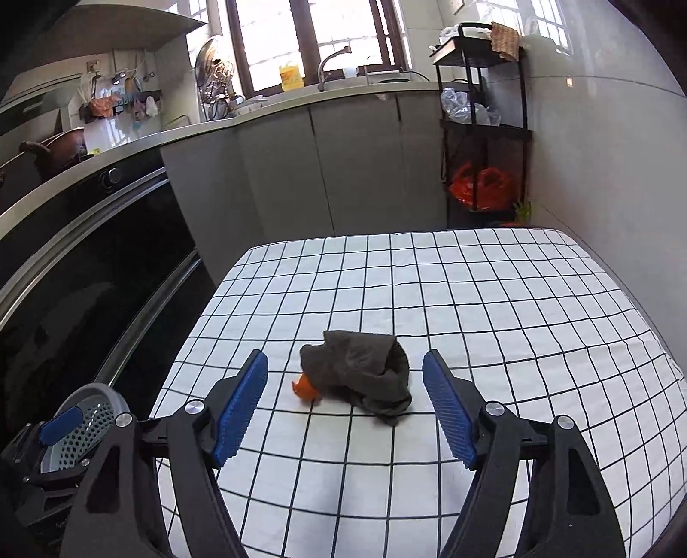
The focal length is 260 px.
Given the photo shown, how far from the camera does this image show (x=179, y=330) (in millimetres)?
676

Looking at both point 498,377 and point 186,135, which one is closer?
point 498,377

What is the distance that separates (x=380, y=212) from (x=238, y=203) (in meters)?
0.63

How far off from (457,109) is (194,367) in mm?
945

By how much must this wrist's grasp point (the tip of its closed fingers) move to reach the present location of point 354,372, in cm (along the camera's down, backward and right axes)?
(2.4, -6.7, 0.6)

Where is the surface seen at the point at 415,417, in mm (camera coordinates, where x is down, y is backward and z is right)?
(109, -208, 62)

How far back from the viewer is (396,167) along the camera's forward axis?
1011 millimetres

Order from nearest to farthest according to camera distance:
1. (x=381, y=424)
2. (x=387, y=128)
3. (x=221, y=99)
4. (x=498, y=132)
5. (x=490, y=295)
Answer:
(x=381, y=424) < (x=490, y=295) < (x=498, y=132) < (x=387, y=128) < (x=221, y=99)

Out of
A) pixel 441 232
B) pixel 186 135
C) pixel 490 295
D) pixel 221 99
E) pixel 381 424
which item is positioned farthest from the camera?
pixel 221 99

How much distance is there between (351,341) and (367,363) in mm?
25

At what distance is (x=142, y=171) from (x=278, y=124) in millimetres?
637

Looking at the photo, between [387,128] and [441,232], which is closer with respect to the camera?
[441,232]

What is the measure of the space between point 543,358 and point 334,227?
3.648ft

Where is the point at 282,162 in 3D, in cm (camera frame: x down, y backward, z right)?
(-57.9, -104.5, -27.6)

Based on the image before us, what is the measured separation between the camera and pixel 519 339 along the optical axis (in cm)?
24.5

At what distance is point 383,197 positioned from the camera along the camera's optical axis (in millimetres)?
1104

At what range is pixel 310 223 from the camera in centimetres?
122.8

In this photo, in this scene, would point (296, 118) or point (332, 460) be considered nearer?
point (332, 460)

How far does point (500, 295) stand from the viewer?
306 mm

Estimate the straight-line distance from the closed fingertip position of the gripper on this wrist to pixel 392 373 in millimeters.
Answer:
89

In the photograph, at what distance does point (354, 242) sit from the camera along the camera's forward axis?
18.18 inches

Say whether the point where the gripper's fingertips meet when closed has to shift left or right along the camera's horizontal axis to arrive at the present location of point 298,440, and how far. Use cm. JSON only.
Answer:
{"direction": "left", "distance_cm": 4.3}

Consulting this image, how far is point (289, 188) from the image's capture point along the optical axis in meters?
1.12

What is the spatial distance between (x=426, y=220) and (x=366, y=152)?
1.350 feet

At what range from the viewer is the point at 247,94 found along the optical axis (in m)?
1.37

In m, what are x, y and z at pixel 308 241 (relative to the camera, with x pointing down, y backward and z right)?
(-0.096, -0.485, -0.069)

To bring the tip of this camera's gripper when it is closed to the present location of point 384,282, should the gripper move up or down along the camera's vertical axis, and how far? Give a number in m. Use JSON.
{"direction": "up", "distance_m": 0.051}
